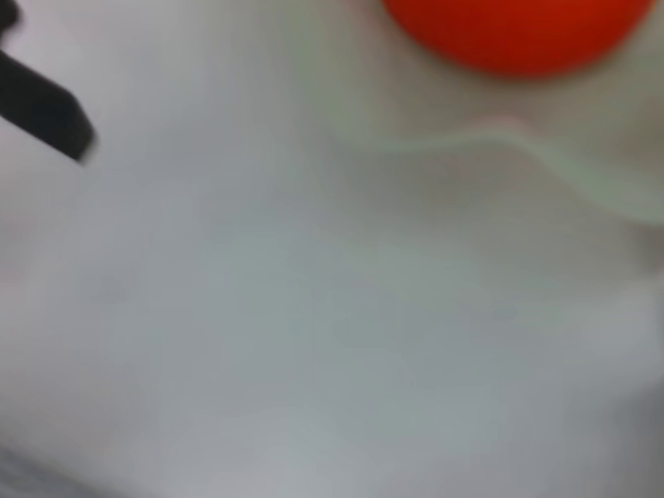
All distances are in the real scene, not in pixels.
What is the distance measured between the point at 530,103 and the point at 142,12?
0.12 meters

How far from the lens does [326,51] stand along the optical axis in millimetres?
265

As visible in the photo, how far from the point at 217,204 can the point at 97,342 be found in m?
0.05

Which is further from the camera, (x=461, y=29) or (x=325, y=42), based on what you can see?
(x=325, y=42)

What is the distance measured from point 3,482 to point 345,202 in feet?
0.37

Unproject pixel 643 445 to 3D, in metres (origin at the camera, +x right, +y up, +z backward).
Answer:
(0.080, -0.050, -0.220)

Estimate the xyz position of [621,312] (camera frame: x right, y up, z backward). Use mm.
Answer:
(78, -17, -232)

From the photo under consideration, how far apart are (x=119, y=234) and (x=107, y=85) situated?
0.156 feet

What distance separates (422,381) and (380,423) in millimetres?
16

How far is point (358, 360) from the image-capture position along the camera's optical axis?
23.4cm

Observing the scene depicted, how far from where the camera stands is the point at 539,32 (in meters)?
0.22

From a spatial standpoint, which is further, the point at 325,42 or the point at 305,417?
the point at 325,42

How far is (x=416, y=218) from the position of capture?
24.6 centimetres

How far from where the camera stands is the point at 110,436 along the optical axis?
234 mm

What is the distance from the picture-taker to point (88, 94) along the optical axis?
268 mm

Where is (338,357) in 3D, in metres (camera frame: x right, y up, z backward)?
(0.002, -0.029, -0.235)

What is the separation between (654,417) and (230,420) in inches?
4.36

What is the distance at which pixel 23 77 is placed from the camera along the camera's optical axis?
166 mm

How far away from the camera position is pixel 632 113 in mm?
247

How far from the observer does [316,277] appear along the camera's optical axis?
0.24 metres
